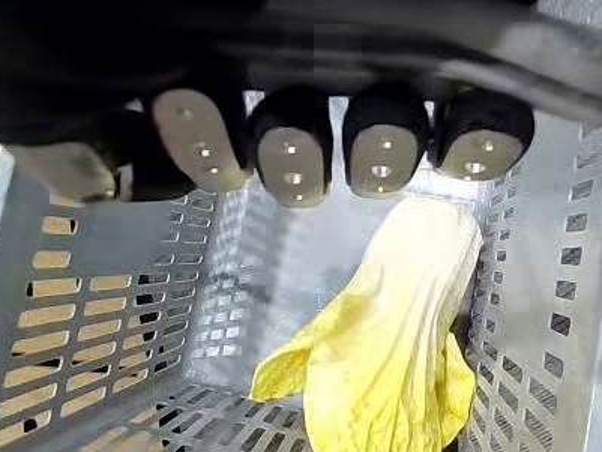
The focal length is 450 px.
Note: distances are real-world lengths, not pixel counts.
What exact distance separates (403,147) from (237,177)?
34 mm

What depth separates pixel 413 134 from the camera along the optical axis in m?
0.078

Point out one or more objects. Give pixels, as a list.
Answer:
- grey plastic basket [59,329]

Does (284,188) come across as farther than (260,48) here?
Yes

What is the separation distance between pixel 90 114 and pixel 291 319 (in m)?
0.320

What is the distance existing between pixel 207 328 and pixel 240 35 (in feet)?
1.092

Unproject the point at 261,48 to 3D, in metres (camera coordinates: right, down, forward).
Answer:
(-0.006, -0.026, 0.066)

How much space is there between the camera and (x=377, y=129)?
3.05 inches

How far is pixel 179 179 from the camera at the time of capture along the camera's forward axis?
9.6cm

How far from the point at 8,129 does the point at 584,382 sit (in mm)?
177

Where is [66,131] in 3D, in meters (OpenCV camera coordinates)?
(-0.036, -0.015, 0.070)

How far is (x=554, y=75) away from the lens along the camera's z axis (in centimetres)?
6.5

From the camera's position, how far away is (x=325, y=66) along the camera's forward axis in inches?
2.82

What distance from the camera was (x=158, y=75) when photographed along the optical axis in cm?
6.5

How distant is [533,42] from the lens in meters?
0.063

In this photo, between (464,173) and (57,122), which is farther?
(464,173)

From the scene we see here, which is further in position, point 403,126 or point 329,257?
point 329,257

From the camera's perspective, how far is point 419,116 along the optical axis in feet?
0.255
